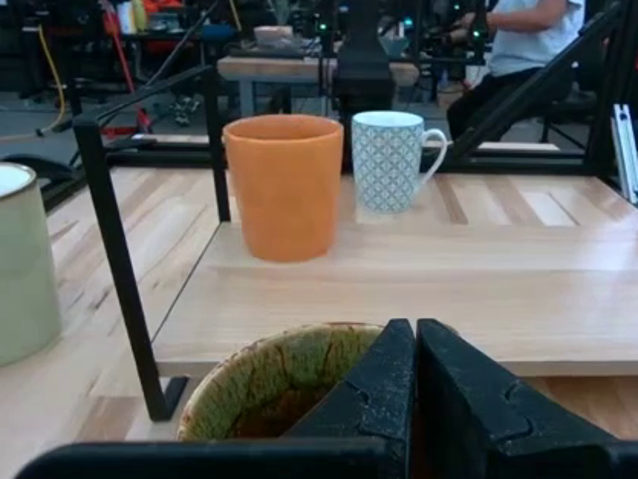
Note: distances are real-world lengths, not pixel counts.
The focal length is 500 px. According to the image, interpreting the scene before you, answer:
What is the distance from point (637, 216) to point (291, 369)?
55.2 cm

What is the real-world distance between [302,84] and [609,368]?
156.6 cm

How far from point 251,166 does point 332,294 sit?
109 millimetres

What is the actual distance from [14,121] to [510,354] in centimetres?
385.1

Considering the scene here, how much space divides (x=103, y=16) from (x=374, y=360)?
353.6 centimetres

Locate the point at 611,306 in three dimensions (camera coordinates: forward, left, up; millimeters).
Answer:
(325, -204, -47)

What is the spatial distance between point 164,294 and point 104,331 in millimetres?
56

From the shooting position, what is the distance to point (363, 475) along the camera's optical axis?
3.5 centimetres

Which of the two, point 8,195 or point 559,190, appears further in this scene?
point 559,190

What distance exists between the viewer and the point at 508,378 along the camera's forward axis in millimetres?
72

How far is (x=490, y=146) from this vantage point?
74.3 centimetres

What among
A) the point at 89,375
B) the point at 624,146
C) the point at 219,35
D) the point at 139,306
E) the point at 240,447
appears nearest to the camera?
the point at 240,447

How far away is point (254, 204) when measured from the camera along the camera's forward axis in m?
0.380

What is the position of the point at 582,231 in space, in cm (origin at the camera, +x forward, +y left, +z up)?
(44.1, -24.6, 0.7)

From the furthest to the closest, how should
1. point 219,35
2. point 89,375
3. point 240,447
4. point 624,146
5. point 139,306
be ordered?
point 219,35
point 624,146
point 89,375
point 139,306
point 240,447

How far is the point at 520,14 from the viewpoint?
5.376 ft

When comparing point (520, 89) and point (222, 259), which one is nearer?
point (222, 259)

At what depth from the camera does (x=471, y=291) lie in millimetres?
348

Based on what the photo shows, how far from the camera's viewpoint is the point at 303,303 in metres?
0.340

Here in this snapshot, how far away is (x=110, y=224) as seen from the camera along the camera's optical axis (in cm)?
24.5

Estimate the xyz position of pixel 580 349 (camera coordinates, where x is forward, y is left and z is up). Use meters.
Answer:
(0.285, -0.159, -0.067)

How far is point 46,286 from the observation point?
367 mm

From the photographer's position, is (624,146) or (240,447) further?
(624,146)
